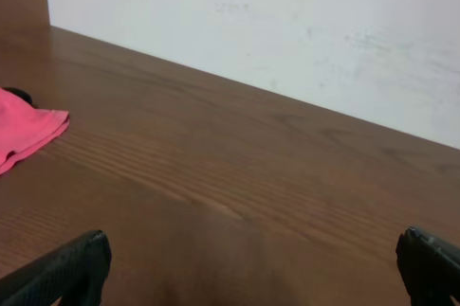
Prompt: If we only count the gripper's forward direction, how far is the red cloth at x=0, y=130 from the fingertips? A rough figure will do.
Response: approx. 23 cm

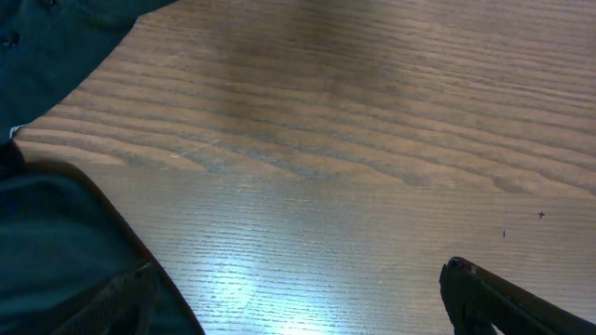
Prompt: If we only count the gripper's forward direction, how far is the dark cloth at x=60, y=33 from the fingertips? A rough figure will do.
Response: approx. 16 cm

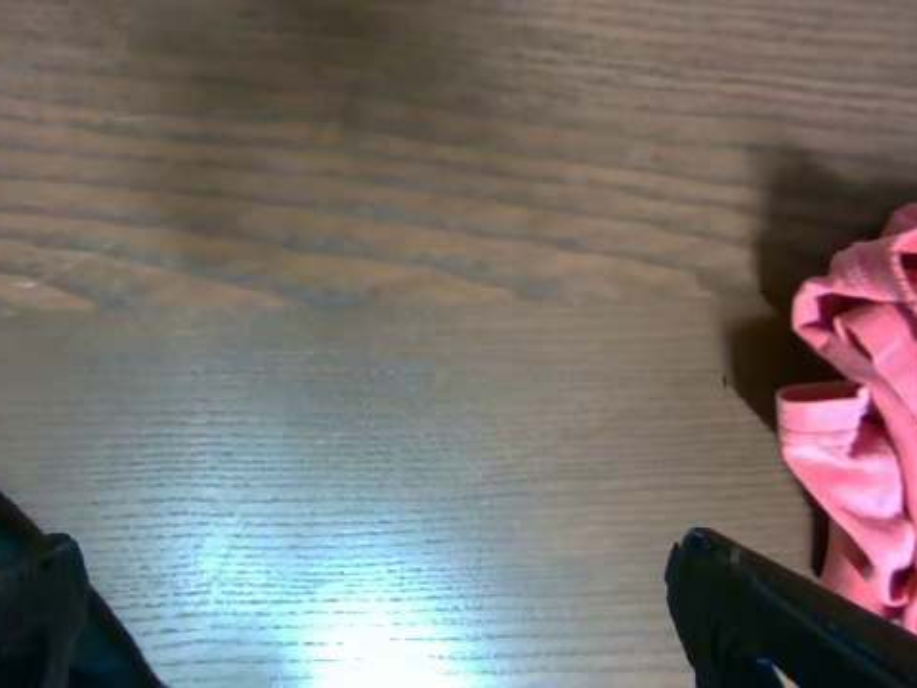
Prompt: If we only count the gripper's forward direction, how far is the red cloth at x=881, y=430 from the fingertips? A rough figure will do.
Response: approx. 12 cm

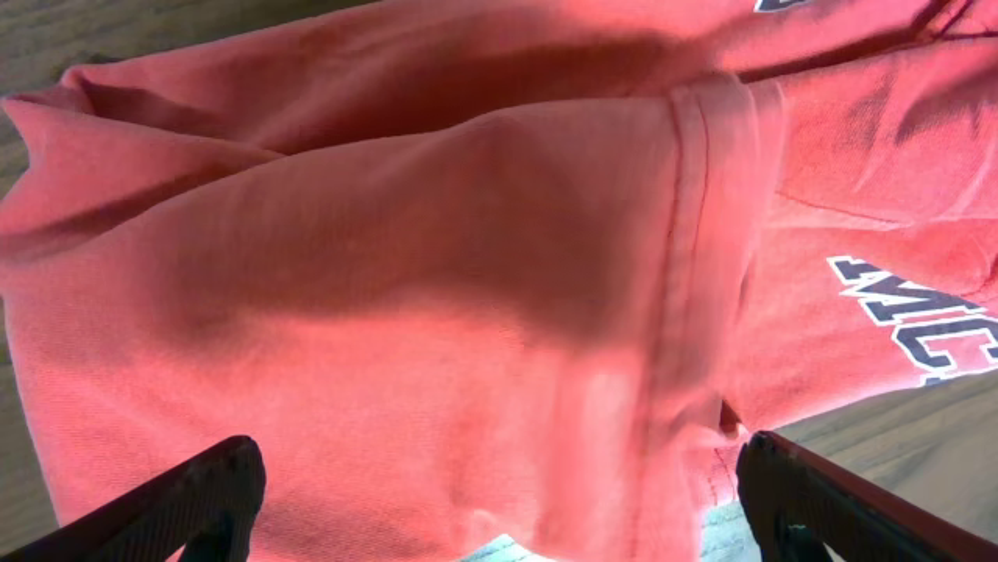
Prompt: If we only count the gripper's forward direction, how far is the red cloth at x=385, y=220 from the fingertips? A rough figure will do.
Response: approx. 6 cm

